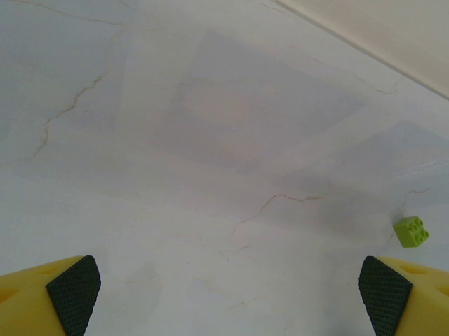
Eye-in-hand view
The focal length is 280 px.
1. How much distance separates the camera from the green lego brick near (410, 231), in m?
0.36 metres
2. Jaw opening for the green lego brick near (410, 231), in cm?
4 centimetres
